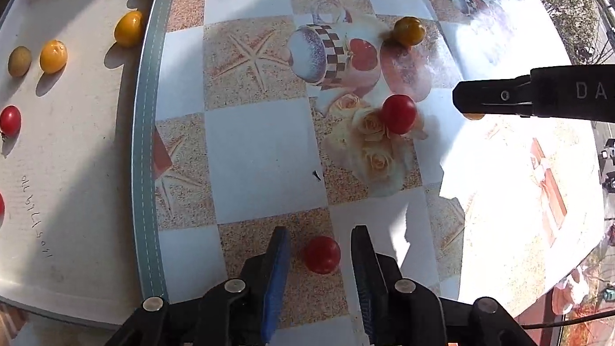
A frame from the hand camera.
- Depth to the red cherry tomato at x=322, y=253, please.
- 13.6 centimeters
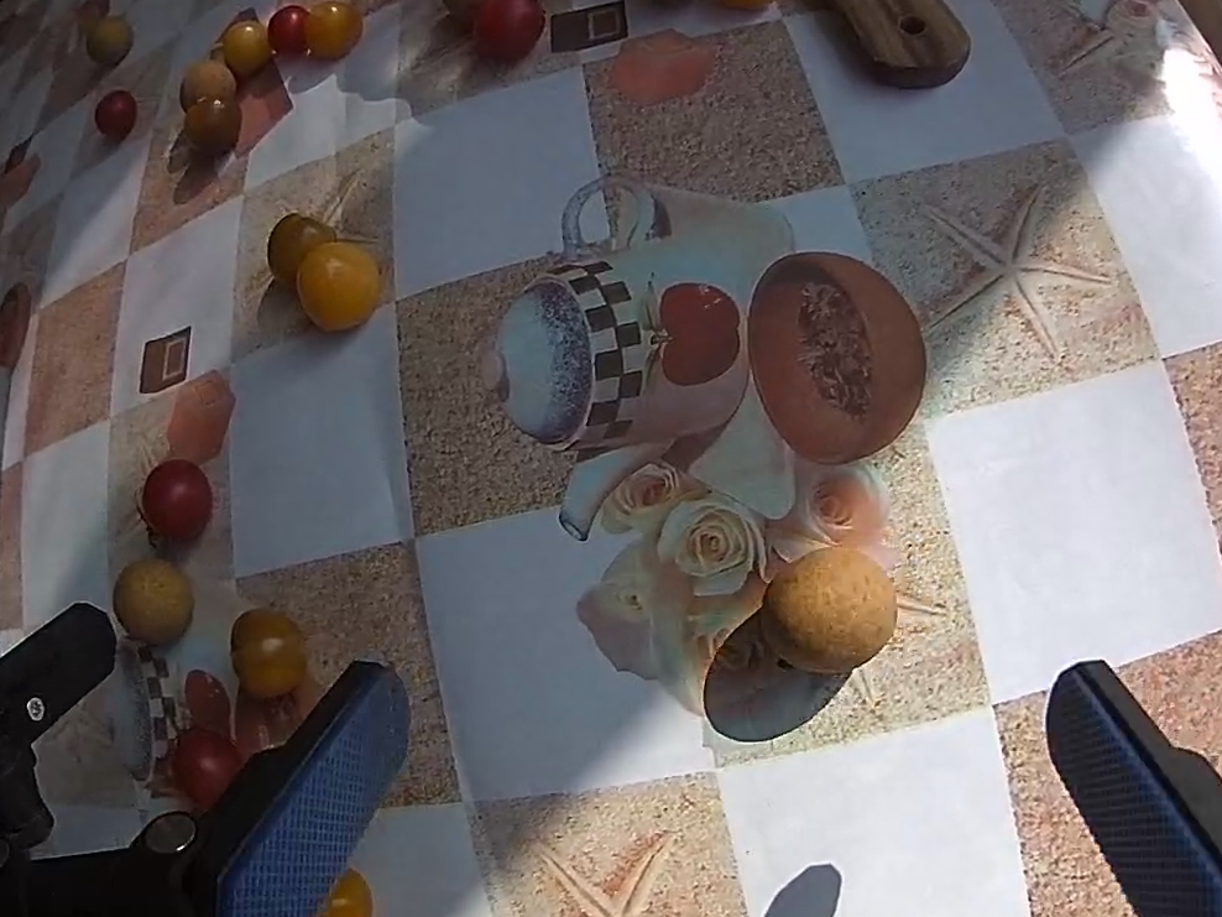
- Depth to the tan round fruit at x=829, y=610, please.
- 14.1 centimeters
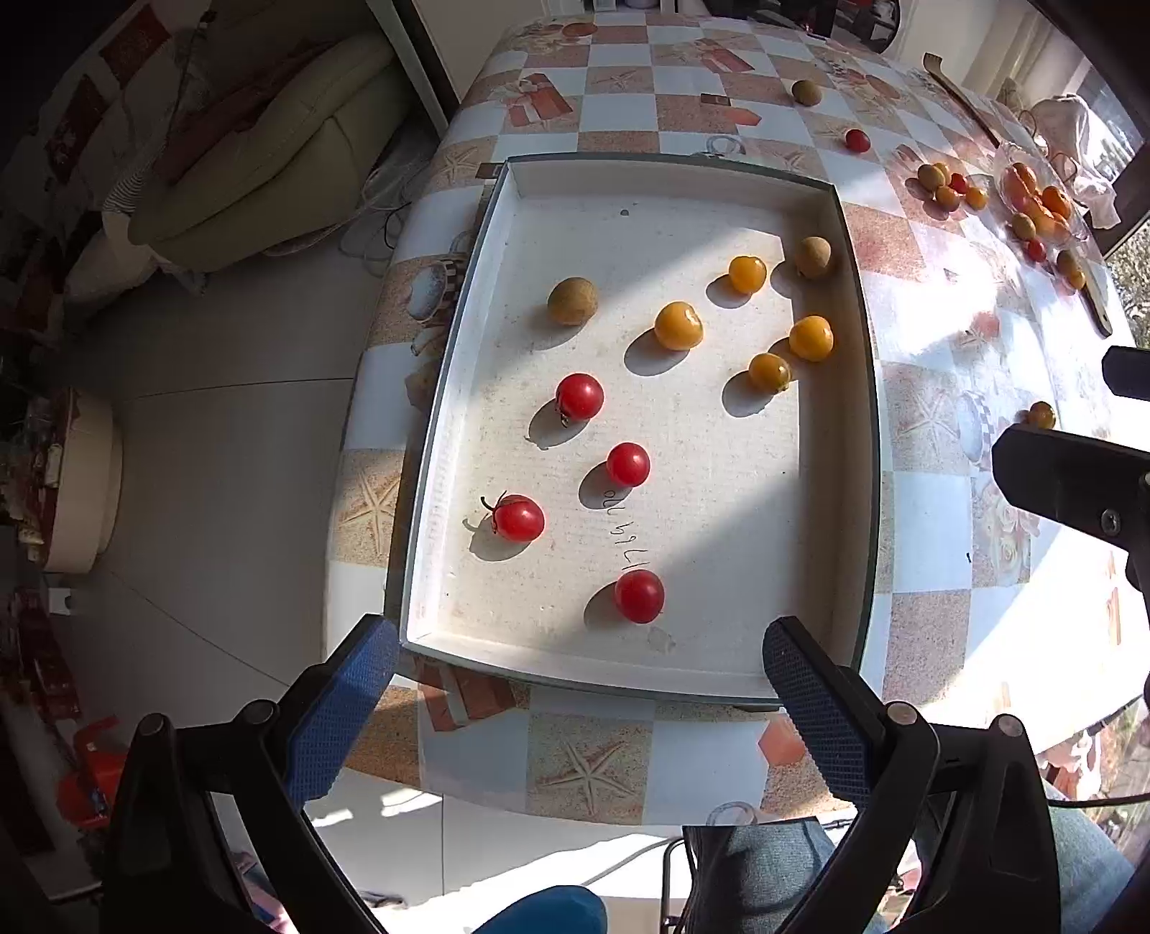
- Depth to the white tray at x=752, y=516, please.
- 20.3 centimeters
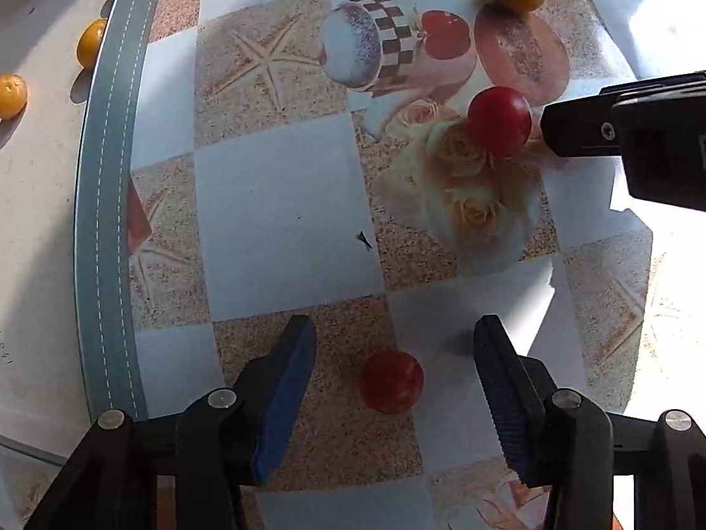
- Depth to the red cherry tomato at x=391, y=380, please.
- 10.8 centimeters
